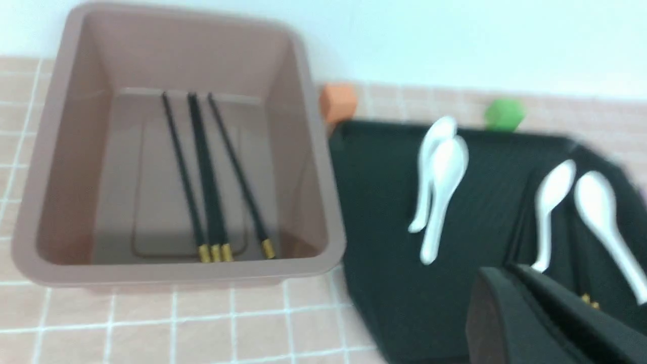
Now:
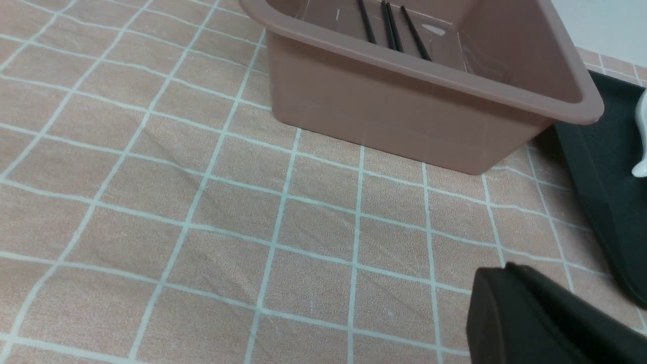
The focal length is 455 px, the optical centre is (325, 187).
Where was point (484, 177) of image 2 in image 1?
[286, 281]
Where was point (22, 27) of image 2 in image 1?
out of view
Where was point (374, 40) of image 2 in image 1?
[183, 151]
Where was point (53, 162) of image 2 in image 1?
out of view
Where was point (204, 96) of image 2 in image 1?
[18, 291]
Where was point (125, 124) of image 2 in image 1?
out of view
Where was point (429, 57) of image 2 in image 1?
[238, 155]
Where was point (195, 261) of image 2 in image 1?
out of view
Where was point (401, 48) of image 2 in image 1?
[210, 153]
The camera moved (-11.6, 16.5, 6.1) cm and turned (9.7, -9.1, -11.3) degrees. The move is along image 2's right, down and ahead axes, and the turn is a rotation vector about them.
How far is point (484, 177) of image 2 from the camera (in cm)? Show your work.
Match in image 1: (286, 281)
Lens distortion: small
Without the rotation = (286, 281) rotated by (-9.7, 9.1, 11.3) degrees = (332, 361)
Parallax in y = 361 - 177 = 184 px
Pixels from centre = 361 - 187 = 174 px
Depth = (focal length · move down - pixels from centre · move ahead) / parallax = (455 · 16.5 - 174 · 6.1) / 184 = (7507.5 - 1061.4) / 184 = 6446.1 / 184 = 35.0 cm
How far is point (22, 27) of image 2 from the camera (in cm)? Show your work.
Match in image 1: out of view, so can't triangulate
Estimated depth ≈ 31.3 cm
